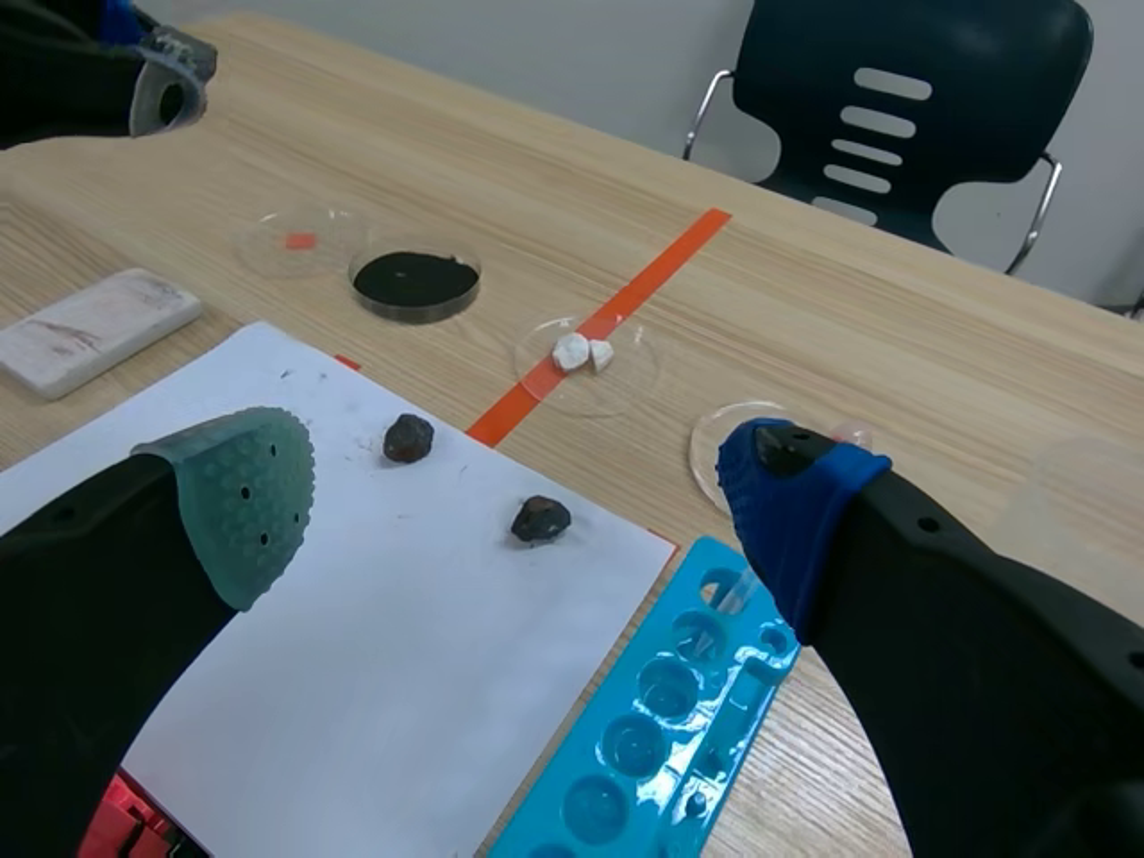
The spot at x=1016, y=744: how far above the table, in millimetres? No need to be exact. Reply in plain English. It's 227 mm up.
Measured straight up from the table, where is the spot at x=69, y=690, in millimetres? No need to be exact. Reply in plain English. Its height is 214 mm.
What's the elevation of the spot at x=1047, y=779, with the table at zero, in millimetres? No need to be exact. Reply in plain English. It's 228 mm up.
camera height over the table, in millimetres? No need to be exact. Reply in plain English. It's 296 mm up.
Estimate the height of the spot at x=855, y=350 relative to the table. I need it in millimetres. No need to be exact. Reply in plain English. Its height is 0 mm.
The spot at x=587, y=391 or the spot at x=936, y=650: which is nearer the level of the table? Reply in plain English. It's the spot at x=587, y=391.
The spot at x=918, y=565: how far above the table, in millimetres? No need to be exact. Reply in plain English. It's 228 mm up.
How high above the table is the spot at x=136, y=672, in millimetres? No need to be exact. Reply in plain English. It's 205 mm up.
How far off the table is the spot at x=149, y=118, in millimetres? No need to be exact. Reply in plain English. It's 182 mm up.
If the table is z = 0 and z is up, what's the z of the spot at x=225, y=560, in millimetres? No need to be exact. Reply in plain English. Its height is 202 mm.
